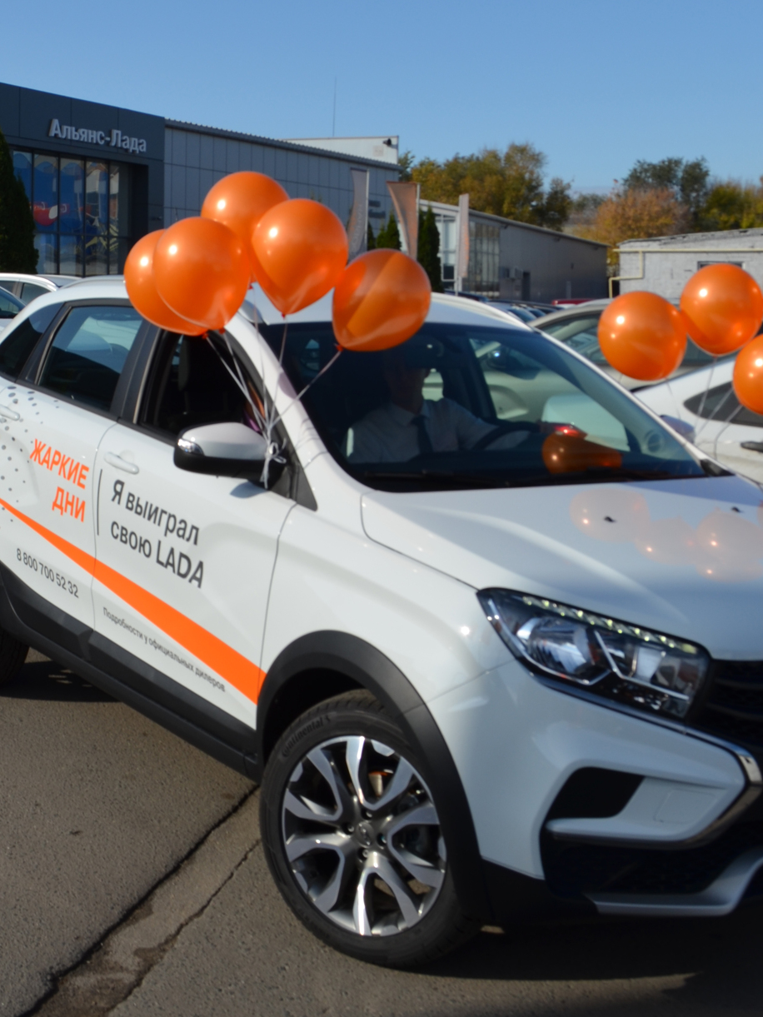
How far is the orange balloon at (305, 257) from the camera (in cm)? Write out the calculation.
Edges: (296, 198), (296, 312)
Real size ≈ 34.1 cm
Apparent size = 312 - 198 = 114 px
Focal length ≈ 1210 px
Distance from the camera = focal length * real size / apparent size = 1210 * 34.1 / 114 = 361.9 cm
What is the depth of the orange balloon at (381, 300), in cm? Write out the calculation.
Edges: (381, 249), (381, 350)
Real size ≈ 30.6 cm
Apparent size = 350 - 249 = 101 px
Distance from the camera = focal length * real size / apparent size = 1210 * 30.6 / 101 = 366.6 cm
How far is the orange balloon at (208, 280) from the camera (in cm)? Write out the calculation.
Edges: (202, 217), (202, 327)
Real size ≈ 32.7 cm
Apparent size = 327 - 217 = 110 px
Distance from the camera = focal length * real size / apparent size = 1210 * 32.7 / 110 = 359.7 cm
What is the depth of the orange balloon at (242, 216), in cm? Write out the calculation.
Edges: (286, 193), (251, 270)
Real size ≈ 28.2 cm
Apparent size = sqrt((286 - 251)^2 + (270 - 193)^2) = 85 px
Distance from the camera = focal length * real size / apparent size = 1210 * 28.2 / 85 = 401.4 cm
